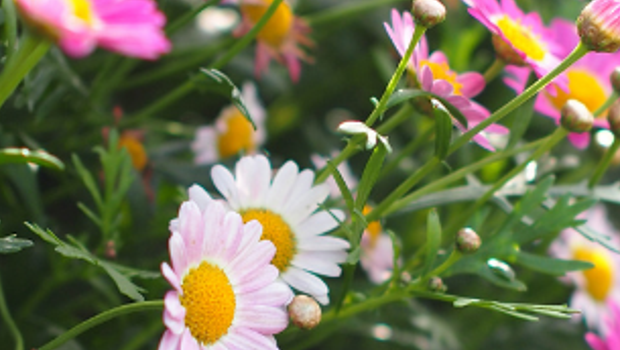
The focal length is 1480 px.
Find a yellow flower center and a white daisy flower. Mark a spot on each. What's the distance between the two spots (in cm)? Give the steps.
Yellow flower center: pixel (208, 302), depth: about 27.5 cm
White daisy flower: pixel (220, 298), depth: about 27.7 cm
Gap across the image: about 0.2 cm
Depth gap = 27.7 - 27.5 = 0.2 cm
Total distance = sqrt(gap across the image^2 + depth gap^2) = sqrt(0.2^2 + 0.2^2) = 0.3 cm
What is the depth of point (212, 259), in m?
0.281
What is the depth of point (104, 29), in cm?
23.1
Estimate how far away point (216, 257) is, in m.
0.281
